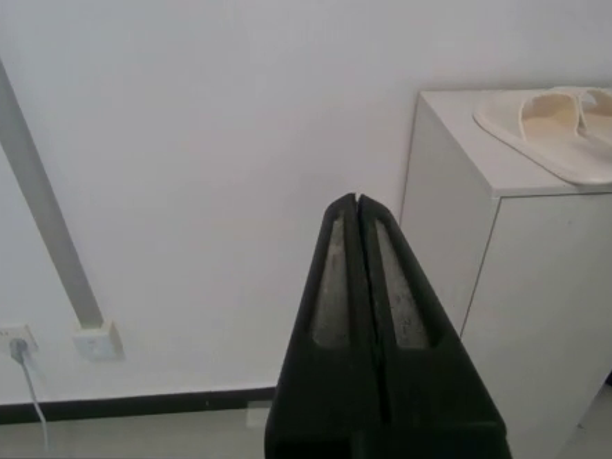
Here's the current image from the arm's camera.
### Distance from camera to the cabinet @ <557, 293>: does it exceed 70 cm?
no

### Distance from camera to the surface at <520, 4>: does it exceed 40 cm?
yes

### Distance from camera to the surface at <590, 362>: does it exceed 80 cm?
no

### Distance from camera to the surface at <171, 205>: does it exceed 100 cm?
no

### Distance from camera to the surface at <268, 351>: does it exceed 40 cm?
yes

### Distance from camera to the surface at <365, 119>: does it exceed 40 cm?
yes

